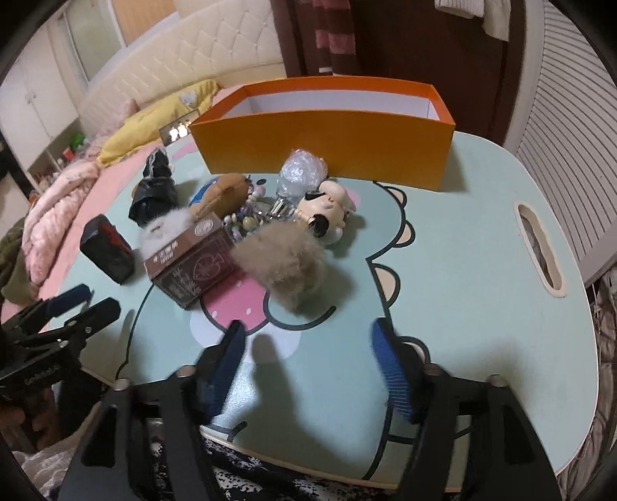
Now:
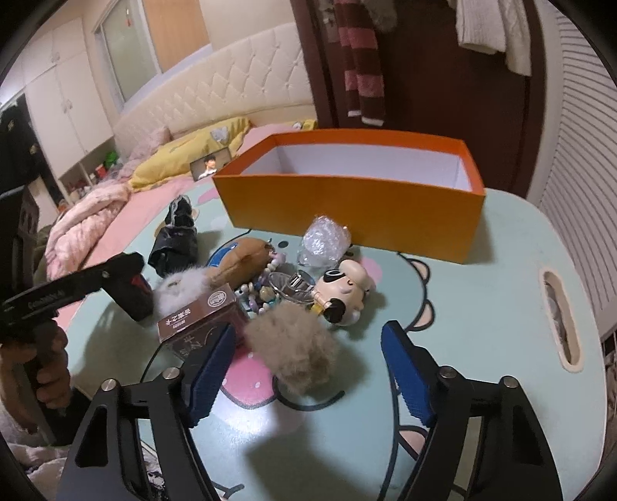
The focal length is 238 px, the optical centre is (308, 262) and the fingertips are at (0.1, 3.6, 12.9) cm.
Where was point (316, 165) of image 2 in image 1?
[290, 107]
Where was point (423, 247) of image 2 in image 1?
[398, 176]
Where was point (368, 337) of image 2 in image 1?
[352, 254]
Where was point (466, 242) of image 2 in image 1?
[439, 170]
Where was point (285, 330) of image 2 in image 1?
[272, 241]
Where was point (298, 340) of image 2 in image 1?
[286, 246]
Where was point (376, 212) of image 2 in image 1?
[349, 142]
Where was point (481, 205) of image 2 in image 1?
[452, 136]
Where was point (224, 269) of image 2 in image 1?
[207, 202]
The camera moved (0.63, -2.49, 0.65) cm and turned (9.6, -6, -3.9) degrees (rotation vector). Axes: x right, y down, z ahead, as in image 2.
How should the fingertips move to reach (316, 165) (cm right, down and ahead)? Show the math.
Match in image 1: (290, 107)
Lens distortion: too large to triangulate
Depth by eye: about 29.8 cm
Right of the camera: about 1.1 cm
Down from the camera: about -12.8 cm
Offset = (right, down, depth) - fingertips = (1.1, -12.8, 29.8) - (0.1, 3.6, 12.9) = (1.0, -16.4, 16.9) cm
Would closing now pinch that exact spot? no
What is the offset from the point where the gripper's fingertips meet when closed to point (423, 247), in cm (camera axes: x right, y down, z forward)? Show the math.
Match in image 1: (398, 176)
Lens distortion: too large to triangulate
Depth by eye: about 17.6 cm
Right of the camera: about 9.3 cm
Down from the camera: about -1.2 cm
Offset = (right, down, depth) - fingertips = (9.3, -1.2, 17.6) - (0.1, 3.6, 12.9) = (9.2, -4.8, 4.7) cm
Would closing now pinch that exact spot? no
